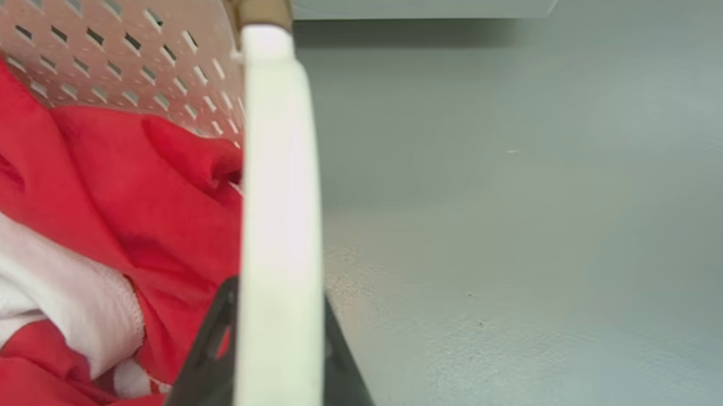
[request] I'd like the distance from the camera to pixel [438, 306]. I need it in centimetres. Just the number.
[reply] 23.2
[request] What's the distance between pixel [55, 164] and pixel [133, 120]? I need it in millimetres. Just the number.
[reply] 28
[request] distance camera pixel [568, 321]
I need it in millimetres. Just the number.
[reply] 231
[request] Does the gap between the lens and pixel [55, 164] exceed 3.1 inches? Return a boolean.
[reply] True
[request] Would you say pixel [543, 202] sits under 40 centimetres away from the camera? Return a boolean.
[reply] True
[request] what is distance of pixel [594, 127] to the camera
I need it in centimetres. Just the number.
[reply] 25.9
